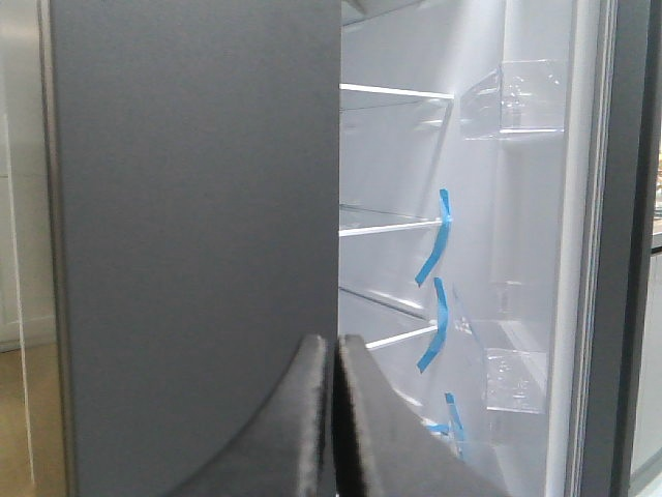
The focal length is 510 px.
| point (108, 54) camera distance | 16.0 in. |
| line length point (108, 54) to point (324, 408) | 15.8 in. |
| point (333, 200) to point (377, 469) depth separation | 19.0 in. |
| point (367, 462)-point (177, 123) closer to camera | Point (367, 462). |
| point (313, 360) distance from lens | 3.8 in. |
| point (324, 408) camera depth | 3.4 in. |
